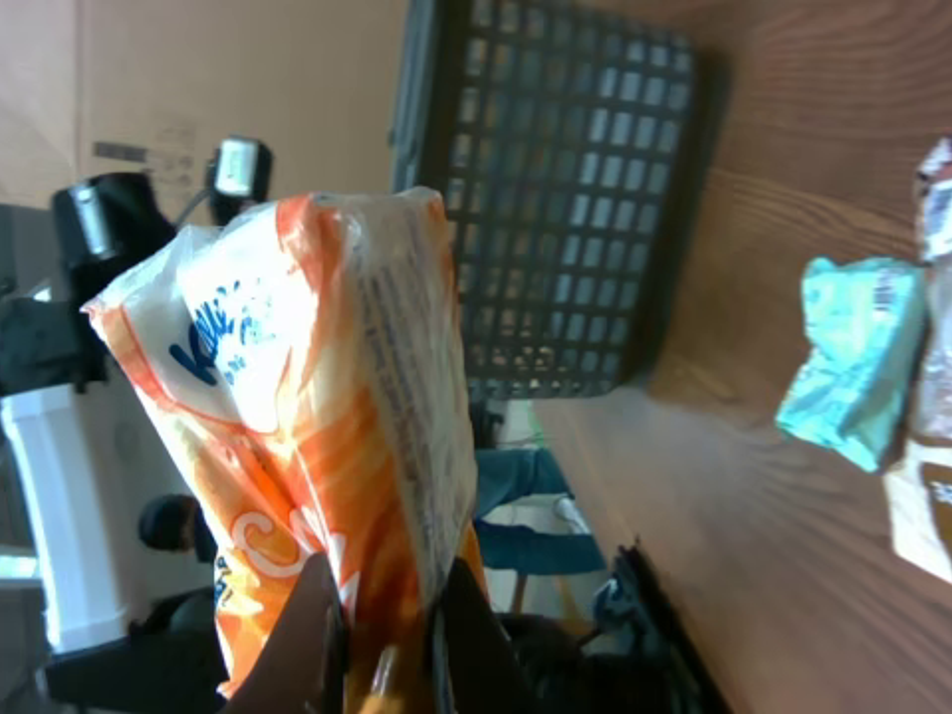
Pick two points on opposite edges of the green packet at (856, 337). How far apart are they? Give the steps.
Physical size ≈ 11.5 cm
Opposite edges: (836, 449), (872, 258)
Size in the image = sqrt((872 - 836)^2 + (449 - 258)^2) = 194 px
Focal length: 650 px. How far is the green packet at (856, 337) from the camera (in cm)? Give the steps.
Depth = focal length * physical size / size in the image = 650 * 11.5 / 194 = 38.5 cm
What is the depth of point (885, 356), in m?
0.350
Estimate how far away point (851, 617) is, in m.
0.383
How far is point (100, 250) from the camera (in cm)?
44.2
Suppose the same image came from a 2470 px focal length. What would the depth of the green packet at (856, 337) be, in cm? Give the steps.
Depth = focal length * physical size / size in the image = 2470 * 11.5 / 194 = 146.4 cm
